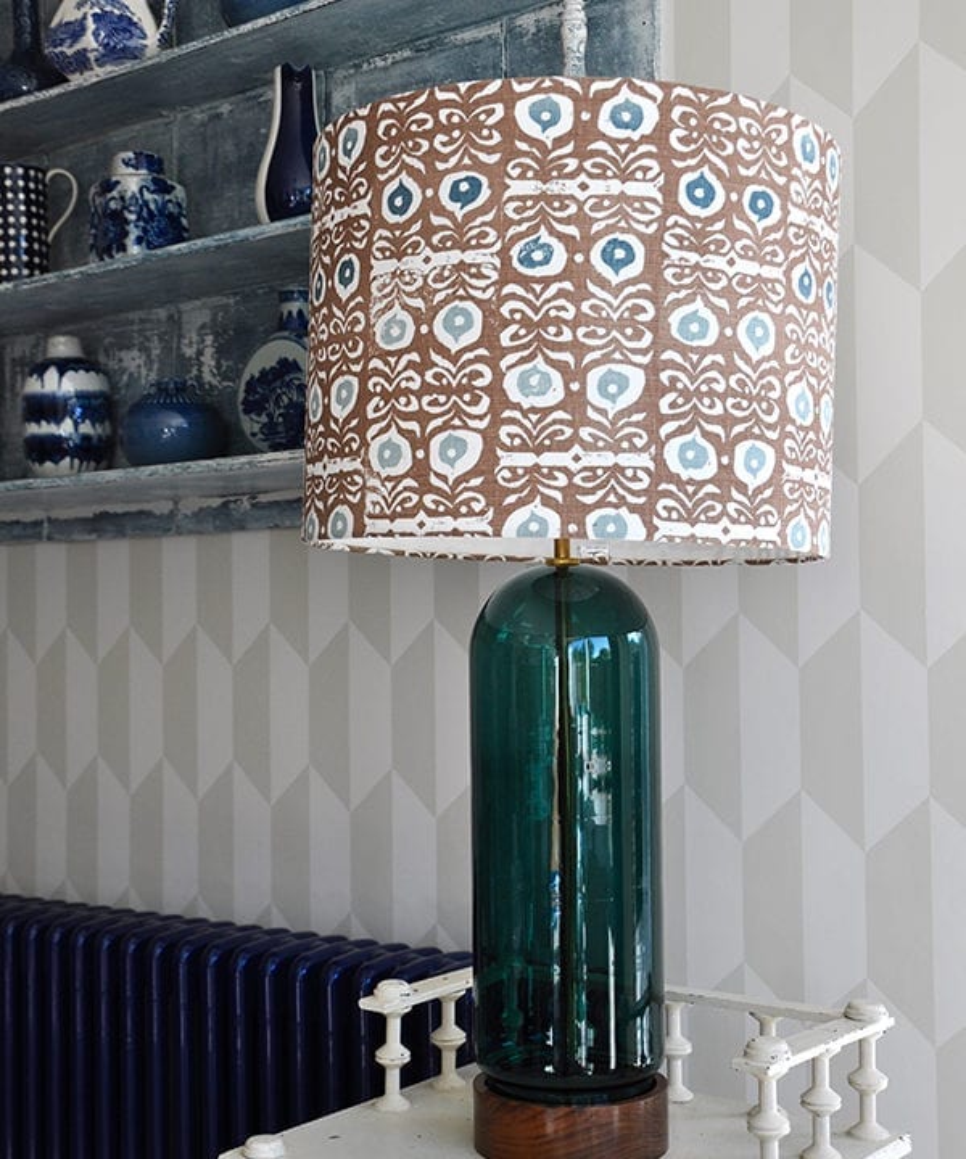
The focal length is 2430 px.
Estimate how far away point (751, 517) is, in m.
1.67
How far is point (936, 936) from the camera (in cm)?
201.5
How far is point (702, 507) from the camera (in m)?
1.65
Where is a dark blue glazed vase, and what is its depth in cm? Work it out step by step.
Pixel: (288, 147)
Edge pixels: (279, 219), (298, 70)
Apparent span = √((298 - 279)² + (219 - 70)²) = 150 px
True span ≈ 14.3 cm
Depth = focal length × true span / apparent span = 2430 × 14.3 / 150 = 231.7 cm
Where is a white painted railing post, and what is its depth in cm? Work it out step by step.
Pixel: (866, 1072)
Edge pixels: (865, 1002), (870, 1140)
Apparent span = √((870 - 865)² + (1140 - 1002)²) = 138 px
True span ≈ 10.7 cm
Depth = focal length × true span / apparent span = 2430 × 10.7 / 138 = 188.4 cm
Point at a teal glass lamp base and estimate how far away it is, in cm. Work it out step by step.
Pixel: (567, 841)
Edge pixels: (567, 565), (572, 1106)
Apparent span = √((572 - 567)² + (1106 - 565)²) = 541 px
True span ≈ 39.5 cm
Depth = focal length × true span / apparent span = 2430 × 39.5 / 541 = 177.4 cm
